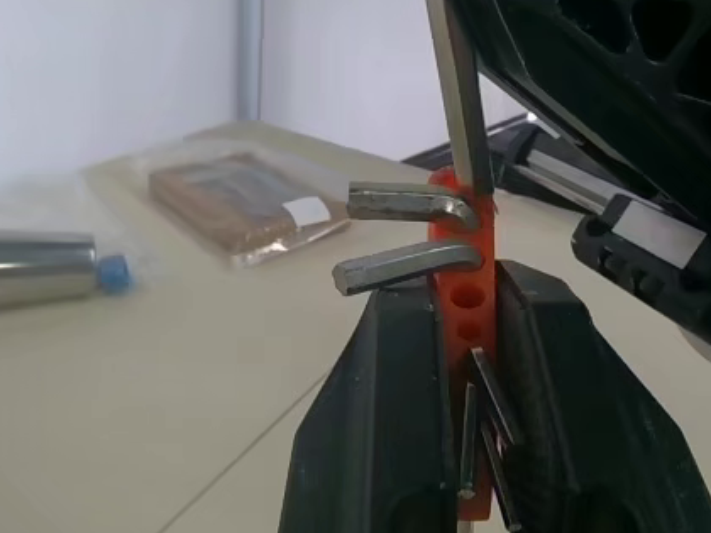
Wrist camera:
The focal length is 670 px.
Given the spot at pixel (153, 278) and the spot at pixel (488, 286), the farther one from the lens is the spot at pixel (153, 278).
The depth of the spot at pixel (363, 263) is 9cm.
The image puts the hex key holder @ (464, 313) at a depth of 8cm.
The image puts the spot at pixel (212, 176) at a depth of 67cm.
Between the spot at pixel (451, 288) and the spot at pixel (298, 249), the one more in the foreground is the spot at pixel (451, 288).
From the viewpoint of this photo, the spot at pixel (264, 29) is 95cm away.
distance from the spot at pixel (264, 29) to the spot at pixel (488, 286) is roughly 94cm
